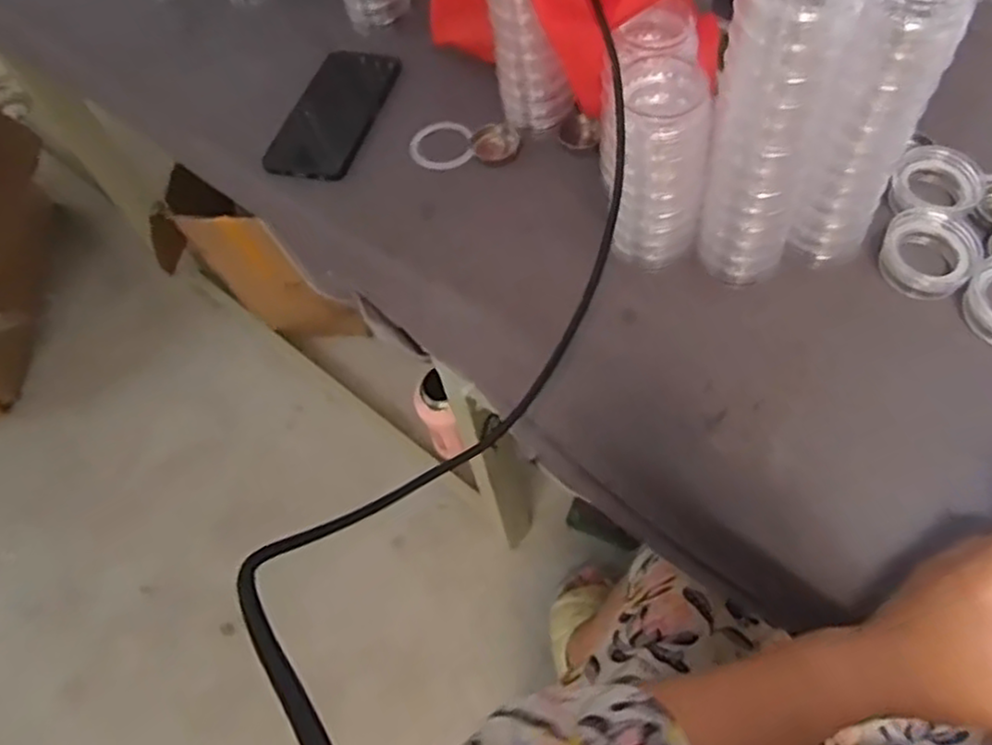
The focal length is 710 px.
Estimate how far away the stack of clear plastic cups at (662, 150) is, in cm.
53.2
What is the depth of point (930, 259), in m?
0.535
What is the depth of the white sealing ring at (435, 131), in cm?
66.2
